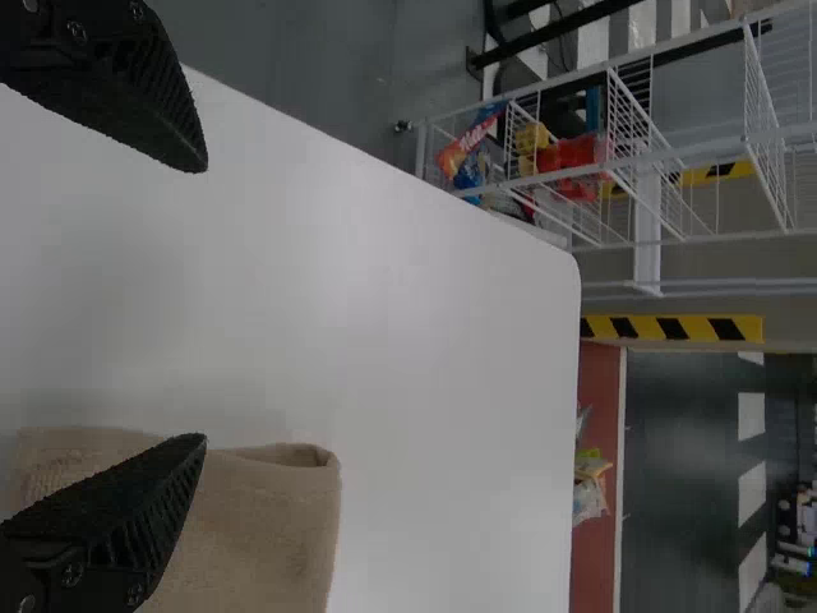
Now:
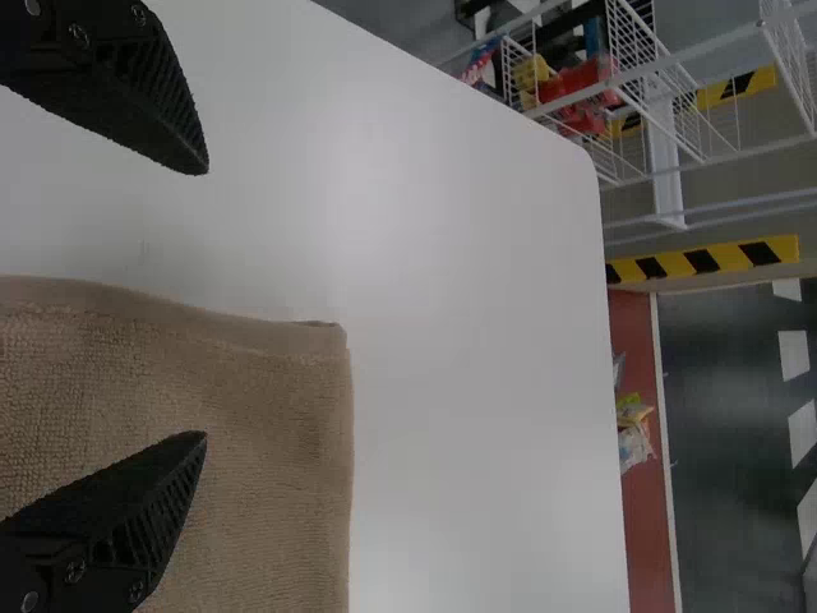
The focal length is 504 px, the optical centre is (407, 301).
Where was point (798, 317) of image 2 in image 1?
[759, 381]
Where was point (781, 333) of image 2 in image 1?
[741, 395]
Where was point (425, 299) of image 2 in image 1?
[410, 411]
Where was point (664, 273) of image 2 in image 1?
[635, 334]
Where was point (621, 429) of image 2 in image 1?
[577, 483]
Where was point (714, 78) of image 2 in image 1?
[700, 163]
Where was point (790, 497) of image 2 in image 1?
[733, 556]
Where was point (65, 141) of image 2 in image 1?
[114, 294]
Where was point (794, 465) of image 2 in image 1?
[740, 524]
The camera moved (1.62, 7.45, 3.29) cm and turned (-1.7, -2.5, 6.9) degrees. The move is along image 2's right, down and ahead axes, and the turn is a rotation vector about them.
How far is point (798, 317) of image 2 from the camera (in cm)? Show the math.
Match in image 1: (759, 381)
Lens distortion: small
Without the rotation = (759, 381) rotated by (1.7, 2.5, -6.9) degrees = (798, 323)
Shift in y = 323 - 317 = 6 px, too small to triangulate
Estimated depth ~ 639.6 cm
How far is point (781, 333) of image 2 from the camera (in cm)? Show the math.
Match in image 1: (741, 395)
Lens distortion: small
Without the rotation = (741, 395) rotated by (1.7, 2.5, -6.9) degrees = (780, 339)
Shift in y = 339 - 333 = 6 px, too small to triangulate
Estimated depth ~ 553.0 cm
